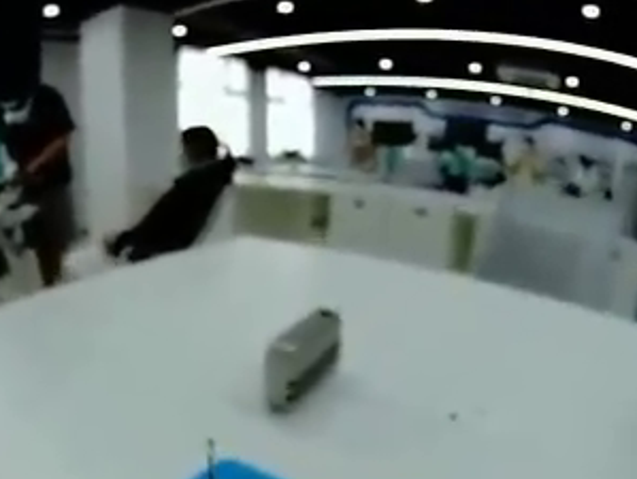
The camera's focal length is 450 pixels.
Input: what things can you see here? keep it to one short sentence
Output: a small grey block-like object on a table, a bit of something blue at the bottom edge, people, white cabinets, a pillar and ceiling lights.
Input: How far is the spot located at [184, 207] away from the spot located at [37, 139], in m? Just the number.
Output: 0.93
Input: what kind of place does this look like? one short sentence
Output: it's an indoor room with windows, white cabinets and a dark ceiling with bright lights.
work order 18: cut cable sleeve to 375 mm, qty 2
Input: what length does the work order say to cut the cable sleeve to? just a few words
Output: 375 mm
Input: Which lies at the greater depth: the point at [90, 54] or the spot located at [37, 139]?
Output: point at [90, 54]
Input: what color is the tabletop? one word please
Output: white
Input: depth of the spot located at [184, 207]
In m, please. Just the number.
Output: 1.83
